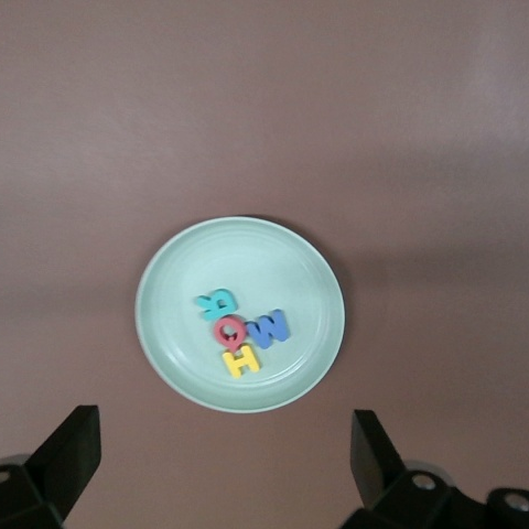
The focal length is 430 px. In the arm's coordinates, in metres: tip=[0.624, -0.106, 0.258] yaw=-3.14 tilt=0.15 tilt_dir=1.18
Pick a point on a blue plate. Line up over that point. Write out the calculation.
Blue plate: at (246, 256)
Spot straight below the gripper: (257, 273)
Gap right in the picture ≈ -0.011 m
Gap up in the picture ≈ 0.017 m
Picture right, in the arm's axes = (cos(yaw), sin(yaw)) = (cos(-3.14), sin(-3.14)) = (-1.000, -0.002)
Picture up, in the arm's axes = (-sin(yaw), cos(yaw)) = (0.002, -1.000)
Move = gap right · picture right + gap up · picture up = -0.011 · (-1.000, -0.002) + 0.017 · (0.002, -1.000) = (0.011, -0.017) m
New position = tip + move = (0.624, -0.106) + (0.011, -0.017) = (0.635, -0.123) m
Length of the move = √(0.011² + (-0.017)²) = 0.02025 m
Lined up before moving (within 0.02 m)? 0.02025 ≥ 0.02, so no
